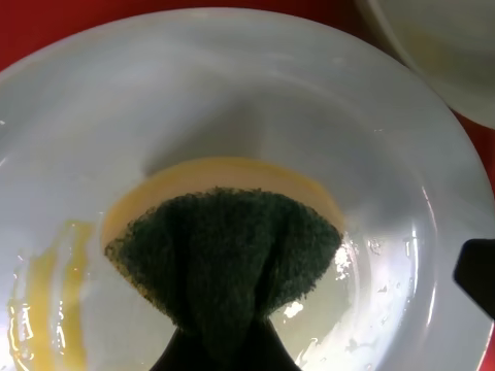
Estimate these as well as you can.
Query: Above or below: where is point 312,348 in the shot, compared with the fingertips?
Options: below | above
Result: below
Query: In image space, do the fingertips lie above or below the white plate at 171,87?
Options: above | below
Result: below
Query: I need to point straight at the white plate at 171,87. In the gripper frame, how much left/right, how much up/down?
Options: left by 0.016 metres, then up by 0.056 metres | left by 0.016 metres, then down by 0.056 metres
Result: left by 0.016 metres, then up by 0.056 metres
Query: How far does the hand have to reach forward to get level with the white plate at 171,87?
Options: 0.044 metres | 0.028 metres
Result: 0.028 metres
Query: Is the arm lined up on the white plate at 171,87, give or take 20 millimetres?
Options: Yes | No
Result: No
